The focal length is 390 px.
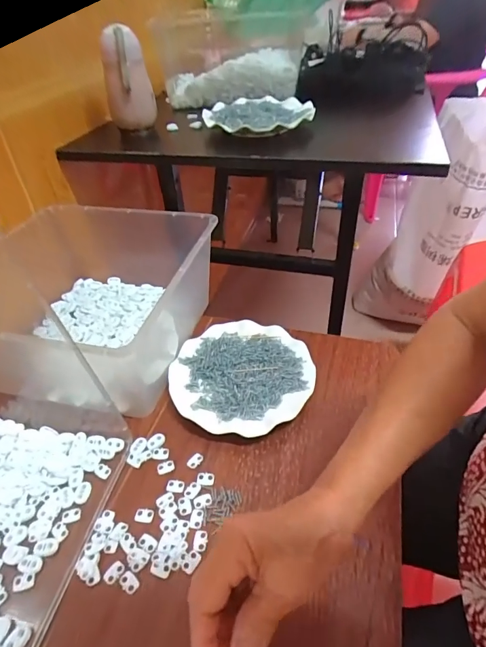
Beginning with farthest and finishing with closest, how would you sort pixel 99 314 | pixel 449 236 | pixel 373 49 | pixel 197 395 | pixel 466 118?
pixel 466 118, pixel 449 236, pixel 373 49, pixel 99 314, pixel 197 395

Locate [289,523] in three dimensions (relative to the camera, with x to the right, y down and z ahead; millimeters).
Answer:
(29, 126, 248)

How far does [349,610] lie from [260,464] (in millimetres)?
152

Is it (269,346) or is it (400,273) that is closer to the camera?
(269,346)

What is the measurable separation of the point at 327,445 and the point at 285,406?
6.6cm

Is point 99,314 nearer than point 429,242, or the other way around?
point 99,314

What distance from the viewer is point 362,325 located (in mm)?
1379

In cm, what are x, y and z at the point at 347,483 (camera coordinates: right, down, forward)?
(7.1, 10.8, 26.6)

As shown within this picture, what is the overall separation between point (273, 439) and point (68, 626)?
0.839 feet

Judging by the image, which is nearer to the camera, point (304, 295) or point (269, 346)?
point (269, 346)

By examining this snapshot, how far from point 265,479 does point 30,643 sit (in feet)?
0.80

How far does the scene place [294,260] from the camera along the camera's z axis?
805 millimetres

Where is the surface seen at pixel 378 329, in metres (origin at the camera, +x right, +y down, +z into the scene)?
(0.465, 0.022, 1.355)

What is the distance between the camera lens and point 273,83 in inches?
31.24

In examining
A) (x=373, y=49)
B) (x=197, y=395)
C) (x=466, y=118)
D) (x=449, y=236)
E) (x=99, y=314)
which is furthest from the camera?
(x=466, y=118)

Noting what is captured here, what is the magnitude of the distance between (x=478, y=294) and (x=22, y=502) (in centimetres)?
47.6

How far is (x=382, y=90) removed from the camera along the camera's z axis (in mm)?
970

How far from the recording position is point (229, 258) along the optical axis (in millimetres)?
835

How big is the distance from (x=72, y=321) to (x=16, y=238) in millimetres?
183

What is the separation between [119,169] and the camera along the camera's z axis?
2.117 ft

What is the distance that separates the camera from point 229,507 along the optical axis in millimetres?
403

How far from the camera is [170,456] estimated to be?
45.2 centimetres

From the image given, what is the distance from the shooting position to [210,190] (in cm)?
75.9
